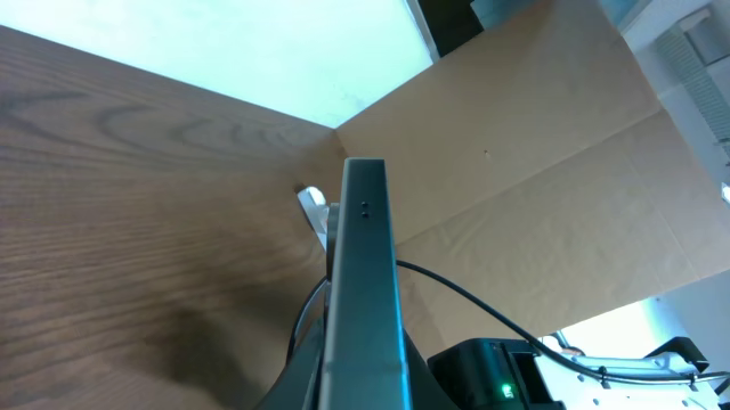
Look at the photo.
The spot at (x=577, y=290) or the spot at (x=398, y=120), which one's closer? The spot at (x=577, y=290)
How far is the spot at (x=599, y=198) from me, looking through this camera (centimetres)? Approx. 96 centimetres
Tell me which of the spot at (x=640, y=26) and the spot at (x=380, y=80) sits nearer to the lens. The spot at (x=380, y=80)
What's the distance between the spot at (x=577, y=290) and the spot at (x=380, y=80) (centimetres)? Approx. 78 centimetres
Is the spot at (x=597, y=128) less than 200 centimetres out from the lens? Yes
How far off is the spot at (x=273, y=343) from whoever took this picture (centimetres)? Approx. 49 centimetres
